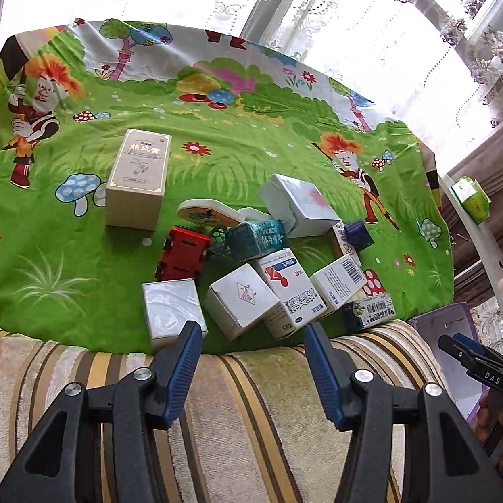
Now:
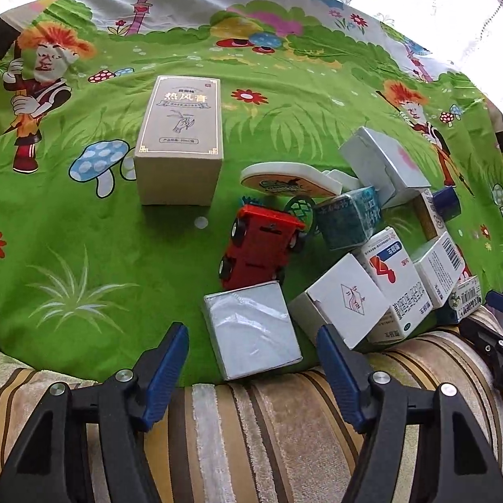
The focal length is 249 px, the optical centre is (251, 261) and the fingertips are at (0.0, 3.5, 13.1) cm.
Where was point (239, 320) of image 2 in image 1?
[163, 301]
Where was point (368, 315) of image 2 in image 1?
[258, 305]
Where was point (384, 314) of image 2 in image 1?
[274, 307]
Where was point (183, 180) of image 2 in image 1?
[136, 209]
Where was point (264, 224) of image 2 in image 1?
[185, 239]
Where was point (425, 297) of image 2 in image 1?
[318, 300]
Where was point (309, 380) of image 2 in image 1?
[223, 362]
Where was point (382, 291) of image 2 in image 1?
[274, 291]
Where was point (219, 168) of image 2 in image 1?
[161, 202]
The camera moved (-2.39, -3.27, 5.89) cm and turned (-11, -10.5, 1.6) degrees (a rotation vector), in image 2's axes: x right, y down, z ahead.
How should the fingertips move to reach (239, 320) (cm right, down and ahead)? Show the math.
In image 1: (163, 301)
Lens distortion: small
Corrected for the turn = (163, 301) rotated by (11, 10.5, -1.6) degrees = (213, 254)
Shift in y = 254 - 320 = -66 px
Pixels from centre = 254 - 261 = -7 px
Depth = (focal length * move down - pixels from centre * move ahead) / shift = (249 * (-3.27) - (-7) * 5.89) / (-66) = (-814.23 - (-41.23)) / (-66) = -773 / (-66) = 11.7 cm
Right of the camera = (x - centre x) * depth / focal length = (239 - 251) * 11.7 / 249 = -0.6 cm
Down from the camera = (y - centre y) * depth / focal length = (320 - 261) * 11.7 / 249 = 2.8 cm
Offset = (right, down, depth) - fingertips = (-0.6, 2.8, 11.7) - (0.0, 3.5, 13.1) = (-0.6, -0.7, -1.4) cm
Is that point where the fingertips would close? yes
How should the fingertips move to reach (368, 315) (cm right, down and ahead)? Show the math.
In image 1: (258, 305)
Lens distortion: too large to triangulate
Depth by eye ≈ 12.3 cm
Right of the camera ≈ 6.4 cm
Down from the camera ≈ 2.9 cm
Offset = (right, down, depth) - fingertips = (6.4, 2.9, 12.3) - (0.0, 3.5, 13.1) = (6.4, -0.6, -0.8) cm
Is that point where the fingertips would close? no
